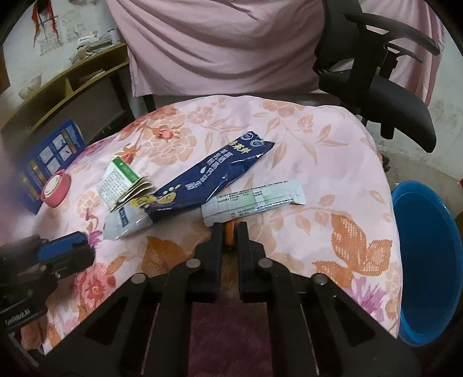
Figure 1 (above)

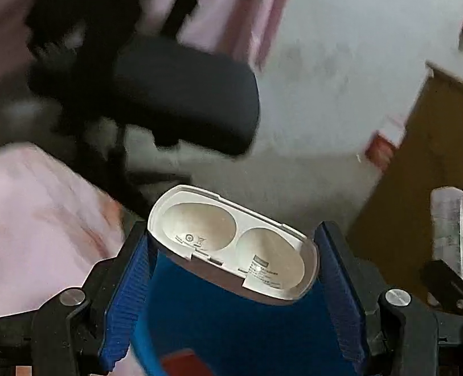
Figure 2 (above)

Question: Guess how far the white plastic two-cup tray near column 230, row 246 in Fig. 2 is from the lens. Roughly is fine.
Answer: ~4 in

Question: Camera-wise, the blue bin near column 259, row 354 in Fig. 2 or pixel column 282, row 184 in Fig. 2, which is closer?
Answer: the blue bin near column 259, row 354 in Fig. 2

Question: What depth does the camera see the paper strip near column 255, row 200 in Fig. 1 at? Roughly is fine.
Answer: ~5 in

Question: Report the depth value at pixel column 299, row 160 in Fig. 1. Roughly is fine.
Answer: ~6 in

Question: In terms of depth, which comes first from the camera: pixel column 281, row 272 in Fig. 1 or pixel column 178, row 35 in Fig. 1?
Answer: pixel column 281, row 272 in Fig. 1

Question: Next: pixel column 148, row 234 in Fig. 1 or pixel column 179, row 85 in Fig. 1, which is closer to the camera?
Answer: pixel column 148, row 234 in Fig. 1

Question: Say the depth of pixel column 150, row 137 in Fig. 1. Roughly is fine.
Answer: ~8 in

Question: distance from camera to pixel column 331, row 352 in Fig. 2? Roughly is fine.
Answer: ~14 in

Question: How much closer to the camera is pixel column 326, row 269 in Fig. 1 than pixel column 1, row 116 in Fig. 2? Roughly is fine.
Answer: 31 in

